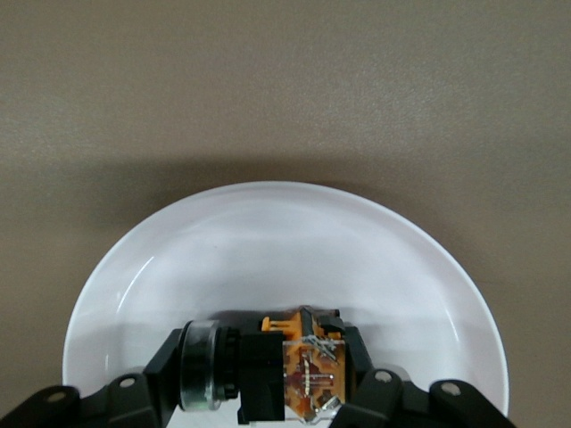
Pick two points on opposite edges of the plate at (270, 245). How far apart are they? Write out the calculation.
True span ≈ 15.8 cm
Edges: (86, 284), (483, 301)
Span in the image = √((483 − 86)² + (301 − 284)²) = 397 px
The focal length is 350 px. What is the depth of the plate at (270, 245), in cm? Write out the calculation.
Distance = focal length × true span ÷ span in the image = 350 × 15.8 ÷ 397 = 13.9 cm
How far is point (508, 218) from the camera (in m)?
0.144
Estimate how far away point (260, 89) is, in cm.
14.1
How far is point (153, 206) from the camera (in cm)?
15.2
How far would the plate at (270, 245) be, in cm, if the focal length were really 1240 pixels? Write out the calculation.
Distance = focal length × true span ÷ span in the image = 1240 × 15.8 ÷ 397 = 49.4 cm
